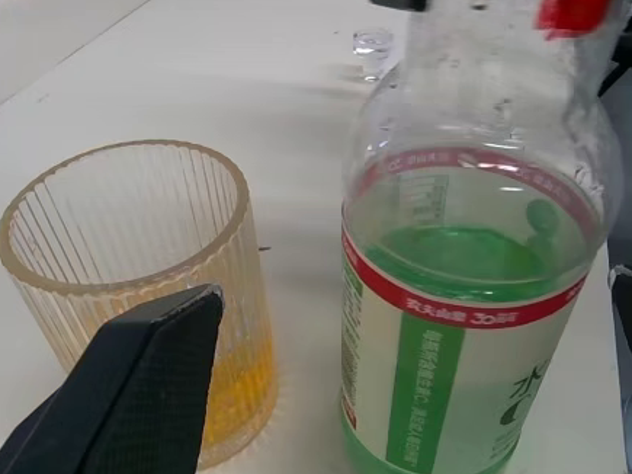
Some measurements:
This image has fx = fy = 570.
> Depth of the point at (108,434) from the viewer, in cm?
6.2
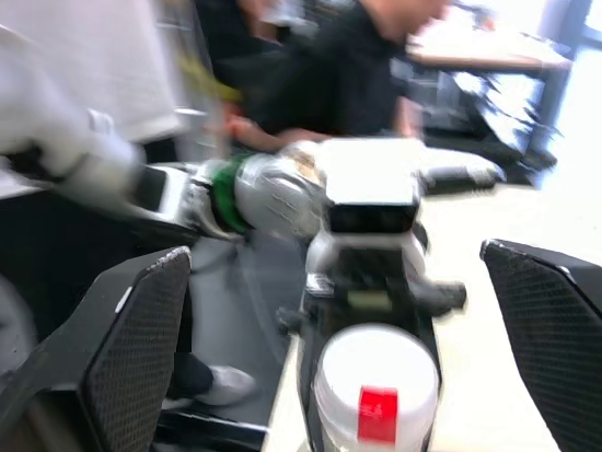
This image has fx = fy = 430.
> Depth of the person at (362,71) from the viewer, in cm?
91.3
